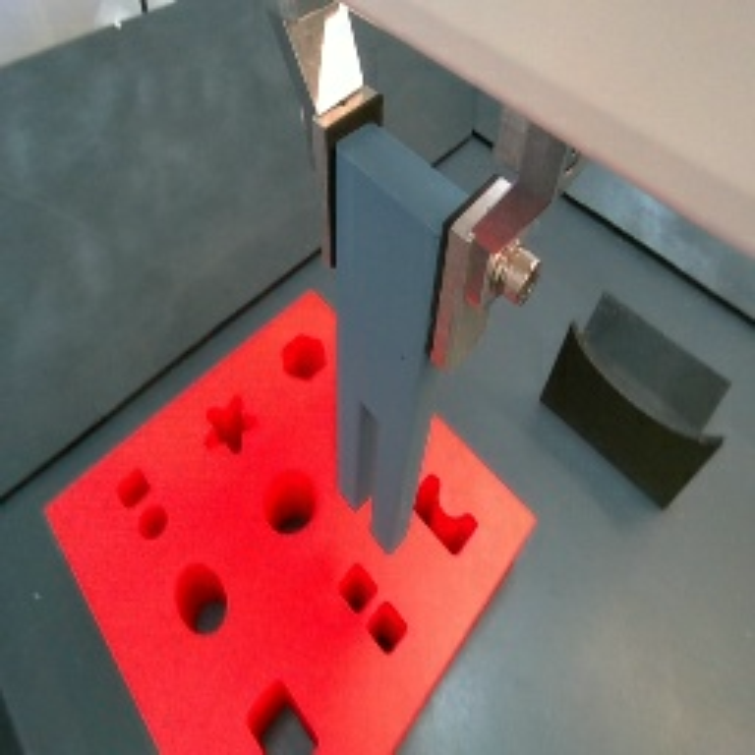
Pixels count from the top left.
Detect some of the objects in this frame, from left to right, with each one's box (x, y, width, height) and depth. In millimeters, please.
1. red board with holes: [47, 295, 487, 460], 284 mm
2. black curved block: [540, 295, 188, 212], 415 mm

